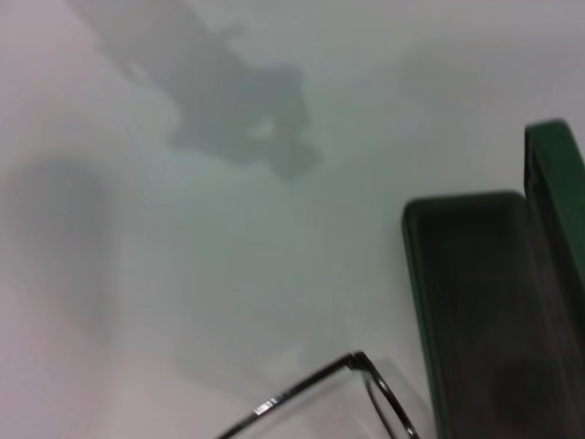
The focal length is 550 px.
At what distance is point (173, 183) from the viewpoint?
0.30 meters

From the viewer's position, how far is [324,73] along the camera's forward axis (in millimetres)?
330

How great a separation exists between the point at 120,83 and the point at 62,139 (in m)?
0.05

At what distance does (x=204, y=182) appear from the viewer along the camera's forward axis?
30.0cm

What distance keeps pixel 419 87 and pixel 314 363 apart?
169mm

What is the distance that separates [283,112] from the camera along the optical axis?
1.046 ft

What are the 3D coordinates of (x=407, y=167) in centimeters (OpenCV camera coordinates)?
(5.8, -2.9, 29.9)

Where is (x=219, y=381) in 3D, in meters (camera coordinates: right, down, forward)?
(-0.037, 0.075, 0.258)

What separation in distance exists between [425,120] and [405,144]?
0.02 m

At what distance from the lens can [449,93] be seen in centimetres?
31.9

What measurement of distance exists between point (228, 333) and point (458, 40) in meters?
0.22

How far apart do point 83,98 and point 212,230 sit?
4.64 inches

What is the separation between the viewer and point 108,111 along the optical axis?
322 millimetres

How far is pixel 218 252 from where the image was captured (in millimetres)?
282

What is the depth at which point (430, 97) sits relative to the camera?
0.32 metres

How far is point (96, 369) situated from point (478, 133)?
0.23 meters

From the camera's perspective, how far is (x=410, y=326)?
0.879 ft

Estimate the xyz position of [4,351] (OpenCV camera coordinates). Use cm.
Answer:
(-14.0, 6.2, 26.6)
